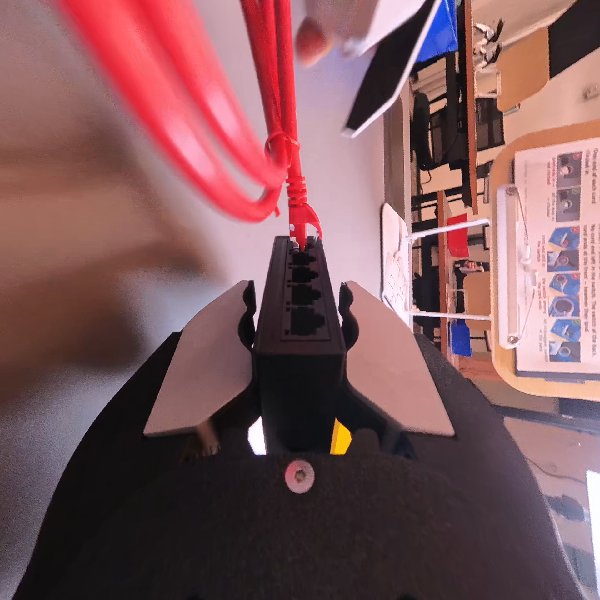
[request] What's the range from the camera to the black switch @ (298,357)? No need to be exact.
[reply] 0.07 meters from the camera.
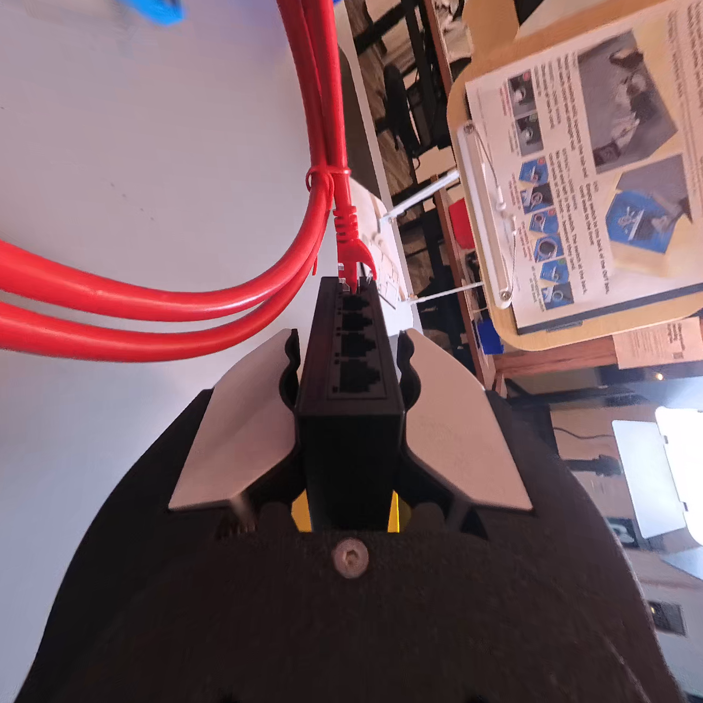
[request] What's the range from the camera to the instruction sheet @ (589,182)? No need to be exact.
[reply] 0.33 meters from the camera.
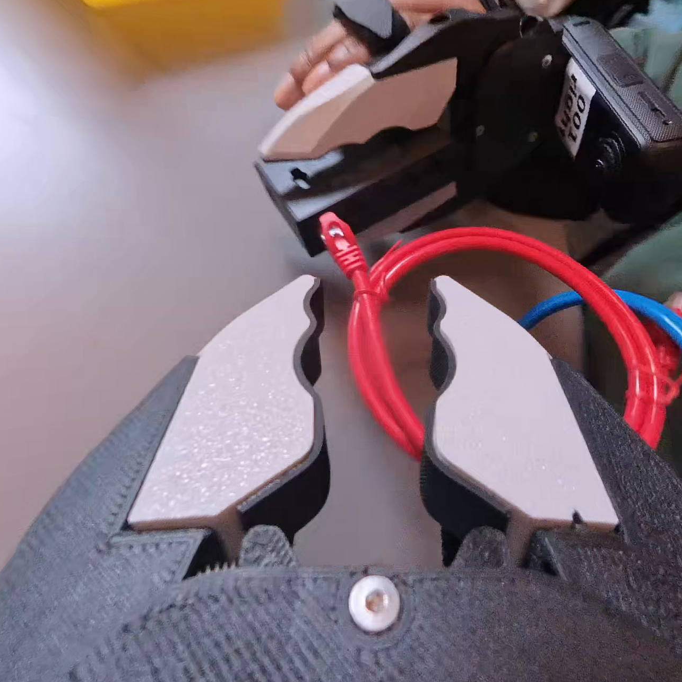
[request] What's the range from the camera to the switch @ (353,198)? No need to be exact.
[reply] 0.19 meters from the camera.
